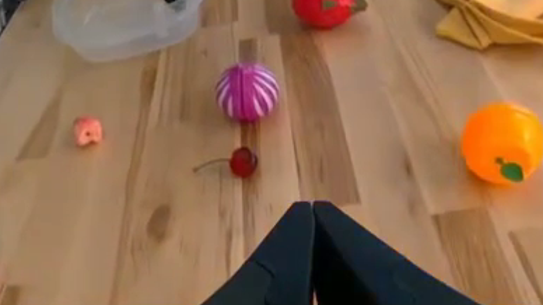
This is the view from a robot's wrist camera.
Please say which is closer to the gripper's fingertips: the orange fruit @ (503, 140) or the magenta striped fruit @ (247, 90).
A) the orange fruit B) the magenta striped fruit
A

The orange fruit @ (503, 140) doesn't move, so does the red fruit @ (328, 2) have to travel farther from the camera or closer to the camera to get to it?
A) closer B) farther
A

Is the gripper located right or left of the red fruit @ (328, 2) in the camera view?
A) right B) left
B

Which vertical direction in the image is the magenta striped fruit @ (247, 90) from the red fruit @ (328, 2)? Choose up or down.
A) down B) up
A

